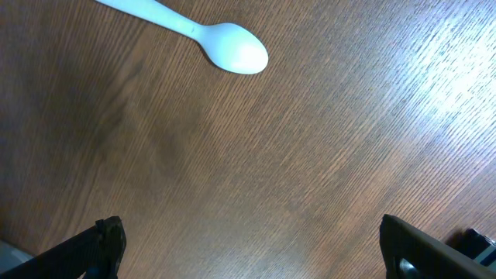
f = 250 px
How far away along the pointing direction is the white handle from the gripper fingertips?

142 millimetres.

Is the white handle on the gripper's line, within 40 millimetres?

No.

How far must the end effector move forward until its tips are level with the white spoon?

129 millimetres.

to point at the white spoon how must the gripper move in left right and up down

Left 9 millimetres; up 53 millimetres.

